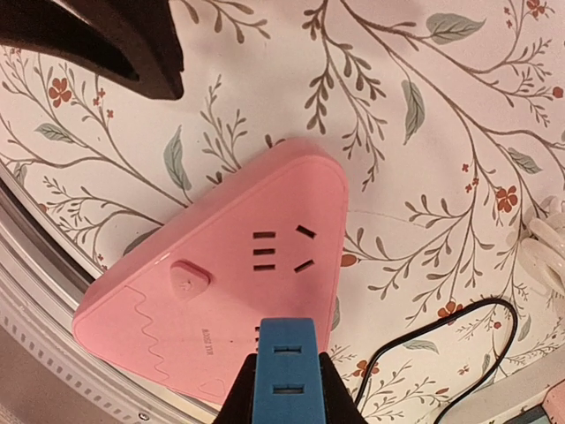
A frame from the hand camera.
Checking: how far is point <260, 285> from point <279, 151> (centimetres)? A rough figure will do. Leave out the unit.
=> 5
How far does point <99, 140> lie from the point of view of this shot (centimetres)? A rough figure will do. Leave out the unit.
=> 12
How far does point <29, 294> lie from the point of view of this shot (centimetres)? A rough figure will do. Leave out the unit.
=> 16
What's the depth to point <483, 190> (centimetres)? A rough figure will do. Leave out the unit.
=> 13
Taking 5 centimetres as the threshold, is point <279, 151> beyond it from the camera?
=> yes
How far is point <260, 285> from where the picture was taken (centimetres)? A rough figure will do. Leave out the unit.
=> 11
